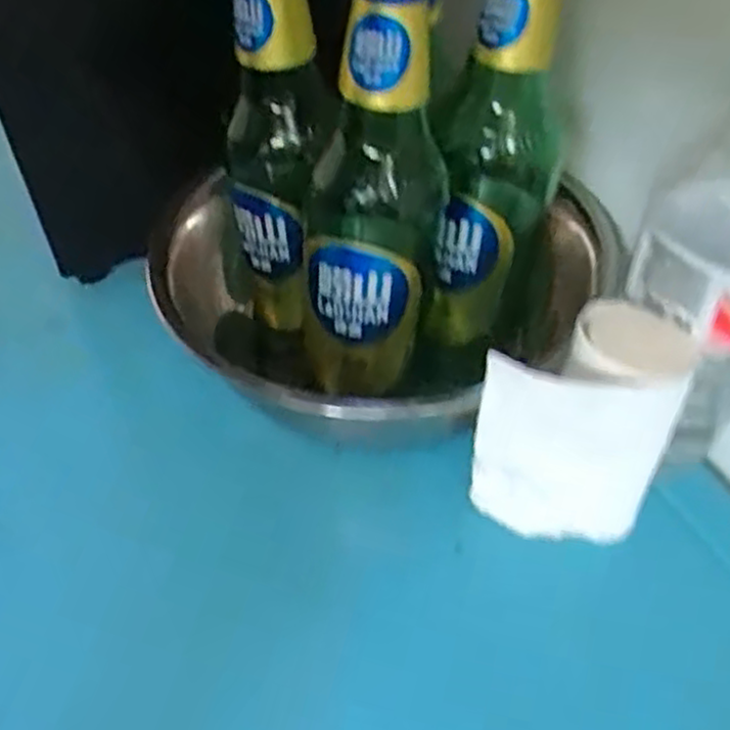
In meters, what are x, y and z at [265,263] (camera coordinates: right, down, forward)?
(-0.055, -0.056, 0.427)

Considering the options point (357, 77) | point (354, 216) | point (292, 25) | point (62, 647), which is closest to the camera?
point (357, 77)

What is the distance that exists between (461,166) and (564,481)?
175mm

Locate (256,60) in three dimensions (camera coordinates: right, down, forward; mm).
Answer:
(-50, -140, 358)

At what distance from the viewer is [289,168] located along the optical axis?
0.396 meters

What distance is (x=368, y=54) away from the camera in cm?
31.0

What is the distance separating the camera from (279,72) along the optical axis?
35.9 centimetres

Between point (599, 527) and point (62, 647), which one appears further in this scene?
point (62, 647)

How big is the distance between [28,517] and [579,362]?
1.417ft

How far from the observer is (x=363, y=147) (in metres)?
0.321

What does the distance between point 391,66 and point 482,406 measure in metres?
0.149

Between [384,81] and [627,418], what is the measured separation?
0.174m

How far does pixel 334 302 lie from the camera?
376 millimetres

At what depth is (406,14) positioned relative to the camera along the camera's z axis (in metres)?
0.298

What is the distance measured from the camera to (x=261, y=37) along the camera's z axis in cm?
34.6

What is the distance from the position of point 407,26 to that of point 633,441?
0.200 metres

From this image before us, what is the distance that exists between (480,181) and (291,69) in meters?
0.124

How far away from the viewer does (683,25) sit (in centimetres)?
34.7

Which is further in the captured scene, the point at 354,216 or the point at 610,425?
the point at 354,216

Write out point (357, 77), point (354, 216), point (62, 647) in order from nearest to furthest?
point (357, 77) < point (354, 216) < point (62, 647)

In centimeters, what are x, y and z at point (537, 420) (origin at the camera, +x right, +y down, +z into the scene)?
(7.8, 2.5, 35.2)

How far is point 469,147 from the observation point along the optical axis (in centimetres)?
36.6

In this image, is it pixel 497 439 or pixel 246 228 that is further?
pixel 246 228
